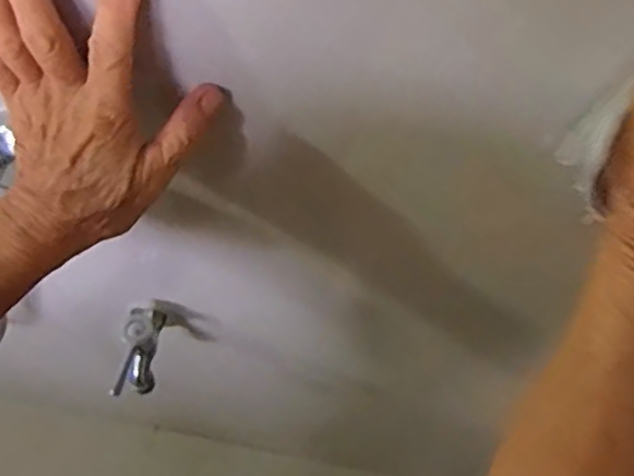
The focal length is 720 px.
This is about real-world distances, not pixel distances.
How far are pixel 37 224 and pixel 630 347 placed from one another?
0.272m

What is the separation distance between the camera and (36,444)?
114.7cm

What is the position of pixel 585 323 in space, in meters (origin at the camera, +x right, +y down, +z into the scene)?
(0.111, 0.036, 0.301)

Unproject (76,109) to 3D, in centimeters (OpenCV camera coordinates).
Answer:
(-11.3, -6.0, 33.3)

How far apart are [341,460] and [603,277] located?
2.770ft

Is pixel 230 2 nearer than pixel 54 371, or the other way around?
pixel 230 2

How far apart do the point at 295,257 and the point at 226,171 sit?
0.121 m

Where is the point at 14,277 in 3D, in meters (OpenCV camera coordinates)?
(-0.148, 0.020, 0.347)

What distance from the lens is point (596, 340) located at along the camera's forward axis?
0.976 feet

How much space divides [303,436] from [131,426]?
0.288 metres

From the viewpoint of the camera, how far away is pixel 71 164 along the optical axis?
33.9 centimetres

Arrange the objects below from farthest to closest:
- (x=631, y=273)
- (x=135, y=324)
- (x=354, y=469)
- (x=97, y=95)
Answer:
(x=354, y=469) → (x=135, y=324) → (x=97, y=95) → (x=631, y=273)

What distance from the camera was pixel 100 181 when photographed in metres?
0.342

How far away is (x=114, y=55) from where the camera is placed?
1.004ft

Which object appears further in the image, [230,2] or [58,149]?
[230,2]

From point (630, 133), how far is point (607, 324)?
7.9cm

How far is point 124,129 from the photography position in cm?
33.8

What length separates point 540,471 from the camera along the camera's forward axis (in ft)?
0.990

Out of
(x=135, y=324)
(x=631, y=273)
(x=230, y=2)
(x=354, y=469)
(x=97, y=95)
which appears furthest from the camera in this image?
(x=354, y=469)

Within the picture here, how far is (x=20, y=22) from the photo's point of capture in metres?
0.301

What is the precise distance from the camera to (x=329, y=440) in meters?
1.089

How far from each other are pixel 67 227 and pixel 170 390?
85.8 cm

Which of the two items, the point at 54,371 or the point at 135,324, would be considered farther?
the point at 54,371
